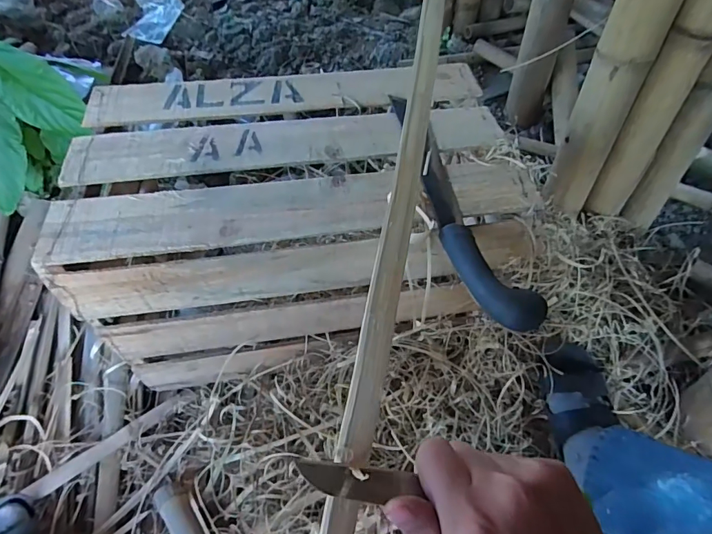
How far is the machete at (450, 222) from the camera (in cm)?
54.1
